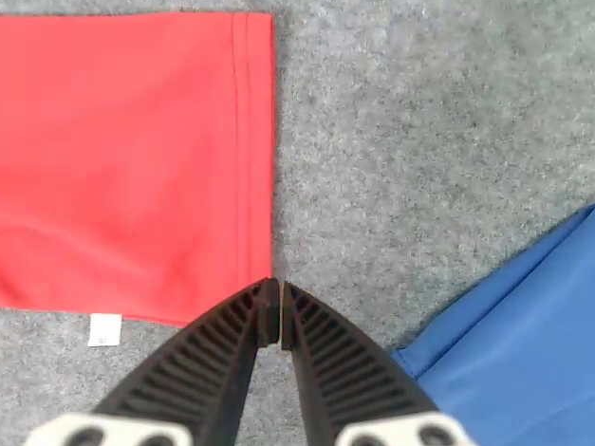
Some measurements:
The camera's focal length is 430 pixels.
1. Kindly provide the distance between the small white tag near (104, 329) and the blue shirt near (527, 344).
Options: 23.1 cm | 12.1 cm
23.1 cm
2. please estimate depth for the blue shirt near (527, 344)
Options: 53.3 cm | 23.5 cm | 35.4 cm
23.5 cm
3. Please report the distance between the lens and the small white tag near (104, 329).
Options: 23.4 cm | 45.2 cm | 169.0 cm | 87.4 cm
23.4 cm
